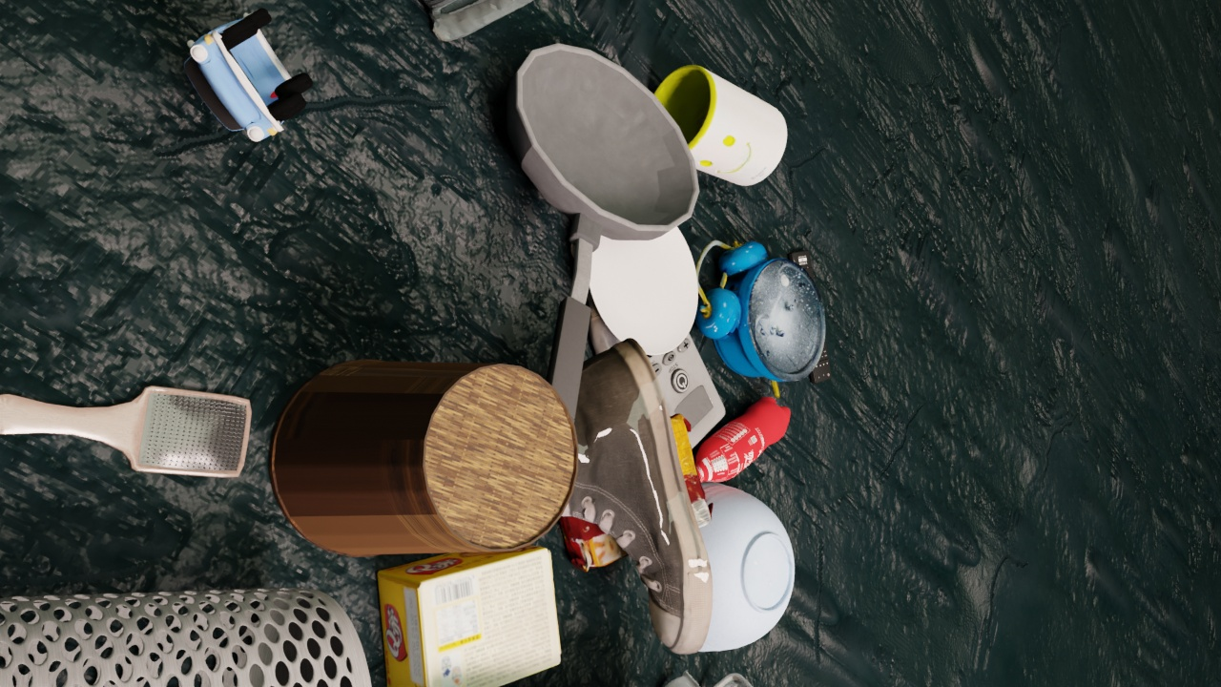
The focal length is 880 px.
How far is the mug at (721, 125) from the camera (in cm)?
80.2
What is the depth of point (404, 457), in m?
0.465
